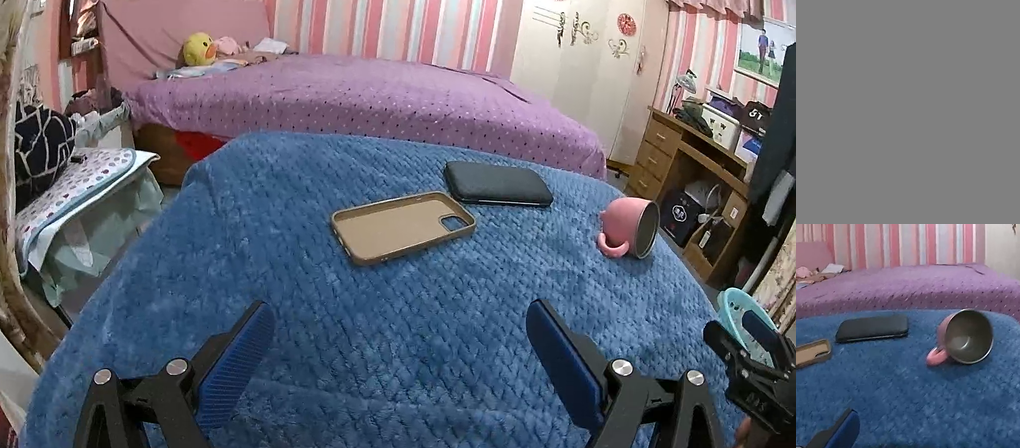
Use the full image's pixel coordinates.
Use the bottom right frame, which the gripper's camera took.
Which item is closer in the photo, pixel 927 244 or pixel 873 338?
pixel 873 338

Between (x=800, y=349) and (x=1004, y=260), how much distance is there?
7.620ft

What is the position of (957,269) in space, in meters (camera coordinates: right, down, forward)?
(0.413, -0.588, 1.683)

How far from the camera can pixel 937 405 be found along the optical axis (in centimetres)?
22.0

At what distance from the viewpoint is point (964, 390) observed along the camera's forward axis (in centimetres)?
23.6

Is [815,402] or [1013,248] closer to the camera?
[815,402]

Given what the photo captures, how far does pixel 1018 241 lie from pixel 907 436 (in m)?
2.484

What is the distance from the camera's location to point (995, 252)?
6.750 ft

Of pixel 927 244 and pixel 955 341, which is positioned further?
pixel 927 244

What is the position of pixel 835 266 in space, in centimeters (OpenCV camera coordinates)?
(-108.6, -100.7, 274.9)

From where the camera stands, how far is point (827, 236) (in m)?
2.799

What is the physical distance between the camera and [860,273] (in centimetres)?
207.0

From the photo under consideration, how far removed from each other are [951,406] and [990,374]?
0.077 meters

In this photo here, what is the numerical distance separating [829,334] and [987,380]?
1.132ft

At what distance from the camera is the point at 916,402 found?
0.748 ft

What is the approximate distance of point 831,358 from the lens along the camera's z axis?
0.351m

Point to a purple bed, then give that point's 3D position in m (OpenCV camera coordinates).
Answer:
(890, 291), at (-0.094, -0.231, 1.048)

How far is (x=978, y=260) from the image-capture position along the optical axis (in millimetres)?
2531
